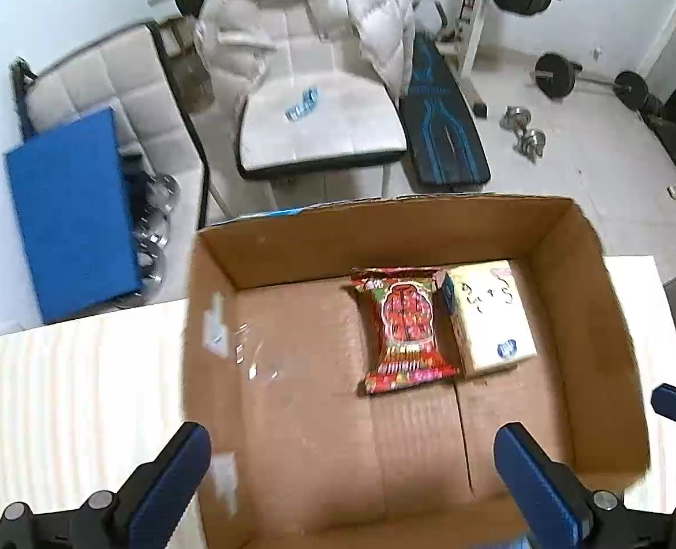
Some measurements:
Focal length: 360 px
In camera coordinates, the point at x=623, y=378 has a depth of 20.7cm.
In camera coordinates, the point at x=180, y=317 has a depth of 34.5cm.
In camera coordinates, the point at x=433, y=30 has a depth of 145.1cm.
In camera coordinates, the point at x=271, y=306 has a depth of 33.6cm.
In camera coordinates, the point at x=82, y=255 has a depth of 62.1cm.
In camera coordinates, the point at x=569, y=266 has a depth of 27.9cm.
